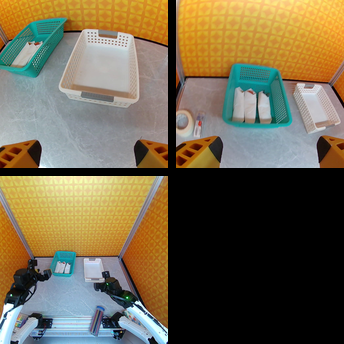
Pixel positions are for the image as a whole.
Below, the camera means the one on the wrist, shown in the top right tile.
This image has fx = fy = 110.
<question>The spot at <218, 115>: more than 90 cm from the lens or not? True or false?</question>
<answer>False</answer>
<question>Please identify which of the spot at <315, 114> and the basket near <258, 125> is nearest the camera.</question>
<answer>The basket near <258, 125></answer>
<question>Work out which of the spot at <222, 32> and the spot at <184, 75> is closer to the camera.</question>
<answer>The spot at <222, 32></answer>
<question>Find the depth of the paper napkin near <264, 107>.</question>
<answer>51.0 cm</answer>
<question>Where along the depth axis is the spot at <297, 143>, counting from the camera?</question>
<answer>43.0 cm</answer>
